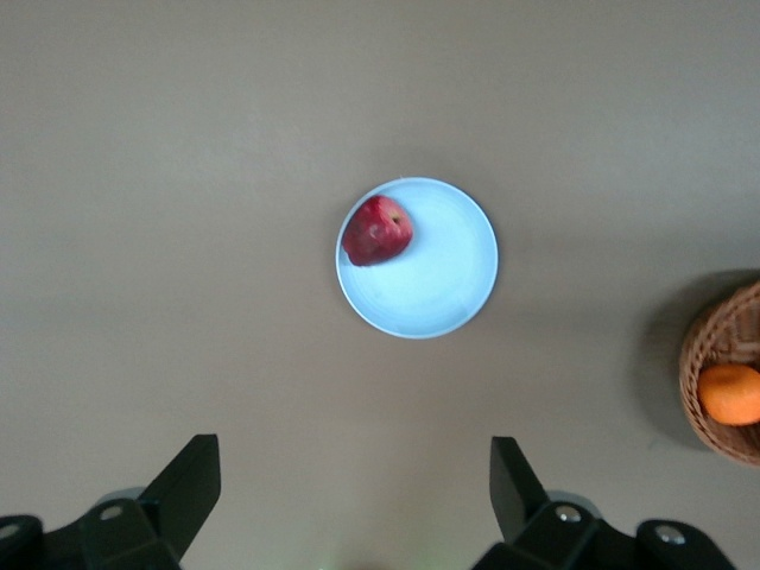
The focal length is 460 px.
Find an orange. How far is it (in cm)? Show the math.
Location: (729, 394)
Edges: (728, 363), (728, 425)
Size in the image = 425 - 363 = 62 px
Real size ≈ 7.2 cm
Depth = focal length × real size / size in the image = 460 × 7.2 / 62 = 53.4 cm
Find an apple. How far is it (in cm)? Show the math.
Location: (379, 232)
Edges: (350, 260), (402, 208)
Size in the image = √((402 - 350)² + (260 - 208)²) = 74 px
Real size ≈ 8.5 cm
Depth = focal length × real size / size in the image = 460 × 8.5 / 74 = 52.8 cm
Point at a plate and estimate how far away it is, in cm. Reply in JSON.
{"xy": [439, 274], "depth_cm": 58.9}
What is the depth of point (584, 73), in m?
0.54
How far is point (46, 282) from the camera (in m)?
0.63
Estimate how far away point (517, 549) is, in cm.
8.7
